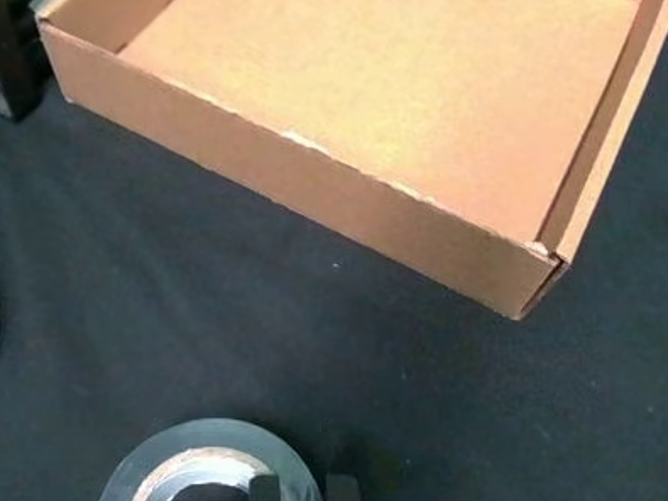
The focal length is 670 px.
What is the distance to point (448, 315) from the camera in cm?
23.0

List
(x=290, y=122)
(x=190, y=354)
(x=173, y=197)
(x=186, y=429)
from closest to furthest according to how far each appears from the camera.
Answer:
(x=186, y=429)
(x=190, y=354)
(x=173, y=197)
(x=290, y=122)

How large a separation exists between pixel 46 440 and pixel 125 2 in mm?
180

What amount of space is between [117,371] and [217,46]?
15.4 centimetres

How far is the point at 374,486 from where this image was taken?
19.5cm

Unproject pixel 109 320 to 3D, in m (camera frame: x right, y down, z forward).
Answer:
(-0.075, 0.023, 0.217)

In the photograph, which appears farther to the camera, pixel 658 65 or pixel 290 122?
pixel 658 65

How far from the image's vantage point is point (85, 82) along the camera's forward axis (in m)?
0.252

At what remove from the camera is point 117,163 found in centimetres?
25.4

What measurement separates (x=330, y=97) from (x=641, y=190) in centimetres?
12.8

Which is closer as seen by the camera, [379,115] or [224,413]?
[224,413]

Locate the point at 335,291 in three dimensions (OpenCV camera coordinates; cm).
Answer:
(0.0, 1.4, 23.1)

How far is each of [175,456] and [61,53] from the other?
0.156 m

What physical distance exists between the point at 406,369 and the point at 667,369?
0.087 m

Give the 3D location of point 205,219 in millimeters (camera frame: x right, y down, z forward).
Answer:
(-47, -11, 243)

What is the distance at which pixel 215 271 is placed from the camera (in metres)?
0.231

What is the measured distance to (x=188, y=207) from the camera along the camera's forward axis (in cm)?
24.6

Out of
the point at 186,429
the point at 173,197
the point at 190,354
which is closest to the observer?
the point at 186,429

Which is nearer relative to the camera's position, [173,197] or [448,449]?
[448,449]

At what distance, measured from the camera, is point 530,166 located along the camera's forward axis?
26.9 cm

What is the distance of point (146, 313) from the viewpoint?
0.220 meters

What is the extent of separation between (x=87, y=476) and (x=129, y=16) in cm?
19.1

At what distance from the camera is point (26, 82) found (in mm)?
253
